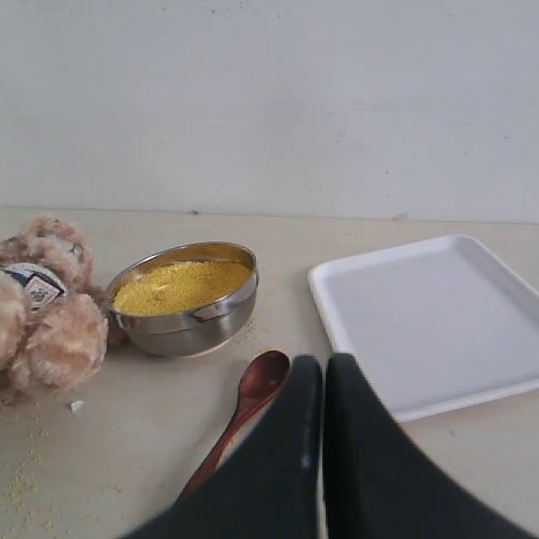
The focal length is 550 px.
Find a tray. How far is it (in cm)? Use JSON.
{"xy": [447, 331], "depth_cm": 49.2}
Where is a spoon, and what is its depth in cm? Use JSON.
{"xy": [263, 378], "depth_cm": 45.9}
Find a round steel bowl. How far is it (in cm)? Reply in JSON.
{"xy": [192, 331], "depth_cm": 46.3}
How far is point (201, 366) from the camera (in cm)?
49.6
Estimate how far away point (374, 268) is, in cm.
61.4
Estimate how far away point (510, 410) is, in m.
0.399
